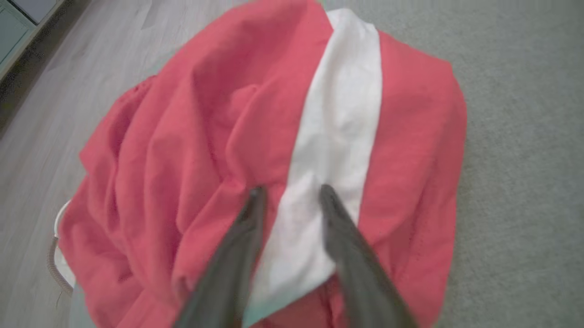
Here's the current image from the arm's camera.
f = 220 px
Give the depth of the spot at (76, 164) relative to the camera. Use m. 0.822
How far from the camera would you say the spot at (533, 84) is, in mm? 142
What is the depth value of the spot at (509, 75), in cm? 14.9
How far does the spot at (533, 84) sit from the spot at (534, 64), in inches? 0.8
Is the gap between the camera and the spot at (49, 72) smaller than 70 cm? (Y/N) N
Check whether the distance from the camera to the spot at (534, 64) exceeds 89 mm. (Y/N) Y
